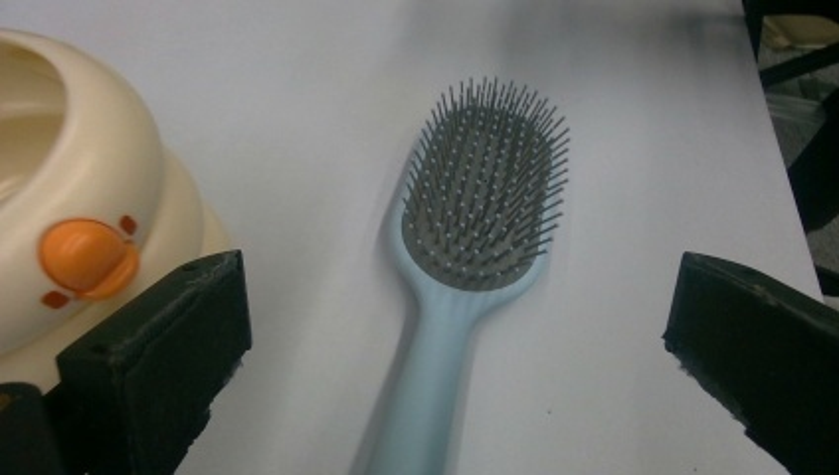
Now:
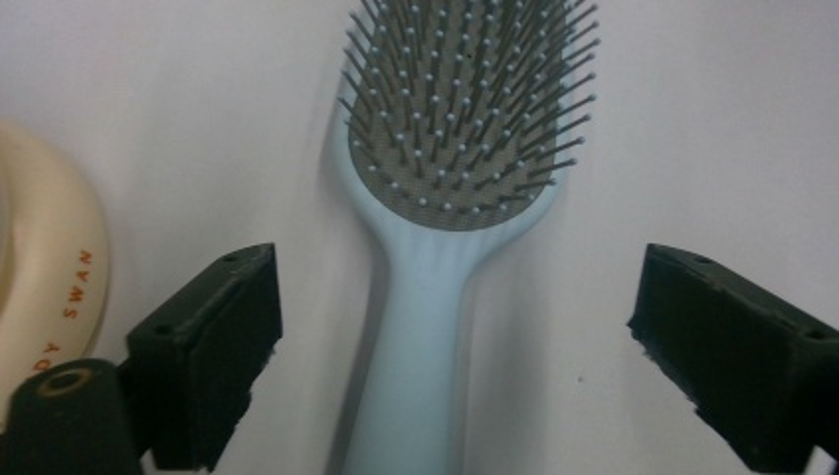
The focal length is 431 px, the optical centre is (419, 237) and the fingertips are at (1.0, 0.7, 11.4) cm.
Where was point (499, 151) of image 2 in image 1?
[500, 241]
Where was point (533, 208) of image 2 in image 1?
[521, 281]
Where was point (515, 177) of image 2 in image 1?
[509, 258]
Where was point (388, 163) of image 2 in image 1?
[427, 241]
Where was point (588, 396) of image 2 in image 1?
[554, 425]
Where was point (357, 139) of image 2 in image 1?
[410, 223]
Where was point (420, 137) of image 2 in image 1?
[449, 227]
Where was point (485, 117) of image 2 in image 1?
[492, 218]
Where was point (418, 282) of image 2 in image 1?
[438, 325]
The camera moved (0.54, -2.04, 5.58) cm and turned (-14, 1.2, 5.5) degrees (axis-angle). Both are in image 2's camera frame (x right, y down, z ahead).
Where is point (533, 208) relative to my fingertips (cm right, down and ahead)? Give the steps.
In image 1: (521, 281)
Lens distortion: small
Corrected for the turn = (521, 281) rotated by (14, -1.2, -5.5) degrees = (511, 166)
Shift in y = 166 - 208 = -42 px
Pixels from centre = 166 - 237 = -71 px
Depth = (focal length * move down - pixels from centre * move ahead) / shift = (431 * (-2.04) - (-71) * 5.58) / (-42) = (-879.24 - (-396.18)) / (-42) = -483.06 / (-42) = 11.5 cm
Right of the camera = (x - centre x) * depth / focal length = (533 - 419) * 11.5 / 431 = 3.0 cm
Down from the camera = (y - centre y) * depth / focal length = (208 - 237) * 11.5 / 431 = -0.8 cm
From the fingertips = (right, down, depth) - fingertips = (3.0, -0.8, 11.5) - (1.0, 0.7, 11.4) = (2.0, -1.5, 0.1) cm
Between the fingers? maybe
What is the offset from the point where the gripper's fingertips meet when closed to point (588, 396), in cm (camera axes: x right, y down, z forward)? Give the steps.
In image 1: (554, 425)
Lens distortion: small
Corrected for the turn = (554, 425) rotated by (14, -1.2, -5.5) degrees = (547, 297)
Shift in y = 297 - 396 = -99 px
Pixels from centre = 297 - 237 = 60 px
Depth = (focal length * move down - pixels from centre * move ahead) / shift = (431 * (-2.04) - 60 * 5.58) / (-99) = (-879.24 - 334.8) / (-99) = -1214.04 / (-99) = 12.3 cm
Right of the camera = (x - centre x) * depth / focal length = (588 - 419) * 12.3 / 431 = 4.8 cm
Down from the camera = (y - centre y) * depth / focal length = (396 - 237) * 12.3 / 431 = 4.5 cm
From the fingertips = (right, down, depth) - fingertips = (4.8, 4.5, 12.3) - (1.0, 0.7, 11.4) = (3.8, 3.8, 0.9) cm
Between the fingers? no
